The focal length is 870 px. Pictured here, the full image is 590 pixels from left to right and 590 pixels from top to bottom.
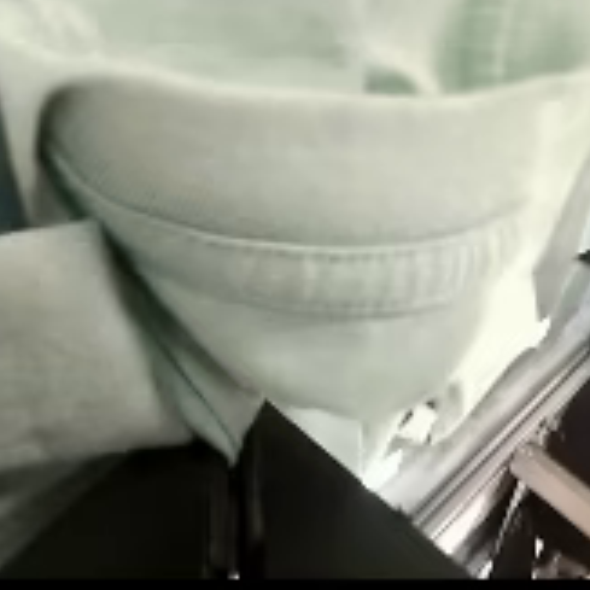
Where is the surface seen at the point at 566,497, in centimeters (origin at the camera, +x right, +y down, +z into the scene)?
(17.8, 13.4, 58.4)

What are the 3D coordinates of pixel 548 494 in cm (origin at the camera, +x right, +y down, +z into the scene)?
(16.9, 13.3, 59.2)

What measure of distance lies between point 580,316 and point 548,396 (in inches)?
2.48

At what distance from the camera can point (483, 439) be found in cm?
56.6

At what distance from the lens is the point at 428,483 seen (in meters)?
0.507

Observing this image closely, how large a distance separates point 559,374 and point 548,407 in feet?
0.103

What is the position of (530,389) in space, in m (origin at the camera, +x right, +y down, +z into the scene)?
(0.163, 0.066, 0.616)

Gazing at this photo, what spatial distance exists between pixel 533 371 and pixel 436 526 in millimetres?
141

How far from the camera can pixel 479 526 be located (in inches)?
25.55

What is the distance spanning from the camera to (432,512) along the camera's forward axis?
52.9 centimetres

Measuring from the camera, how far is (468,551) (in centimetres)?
65.6

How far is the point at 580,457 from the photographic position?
0.652 m

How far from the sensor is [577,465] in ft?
2.126

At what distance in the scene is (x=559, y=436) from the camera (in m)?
0.668

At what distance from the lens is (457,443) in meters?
0.519
